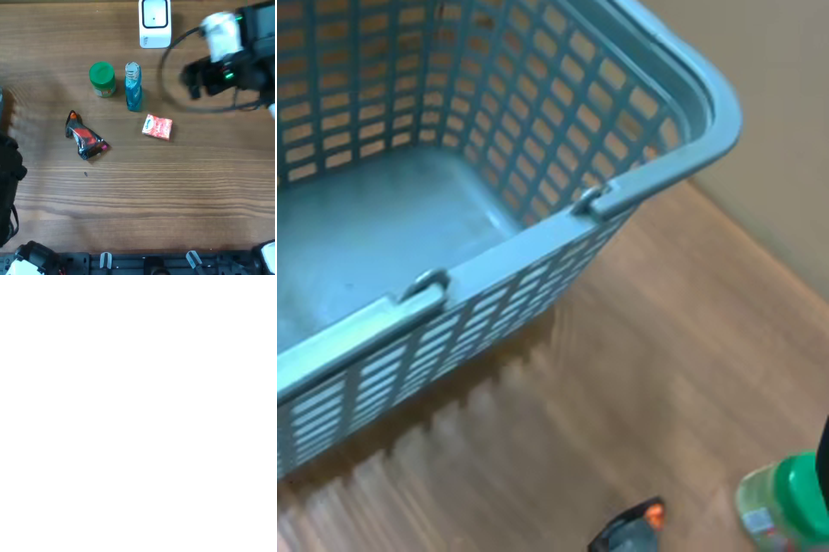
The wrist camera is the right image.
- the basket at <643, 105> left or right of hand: Right
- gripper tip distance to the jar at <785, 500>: 43cm
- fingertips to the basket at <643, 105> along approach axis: 35cm
